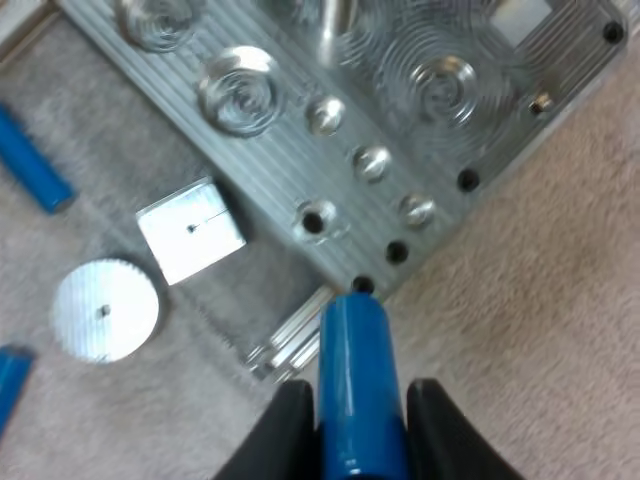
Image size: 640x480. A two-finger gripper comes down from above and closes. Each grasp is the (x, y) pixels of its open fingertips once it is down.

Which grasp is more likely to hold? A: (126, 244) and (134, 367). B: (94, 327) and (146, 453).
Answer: A

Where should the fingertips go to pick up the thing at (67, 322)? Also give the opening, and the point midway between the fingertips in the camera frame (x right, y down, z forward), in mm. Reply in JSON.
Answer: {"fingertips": [[94, 242], [138, 370]], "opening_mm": 72, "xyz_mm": [-111, 30, 323]}

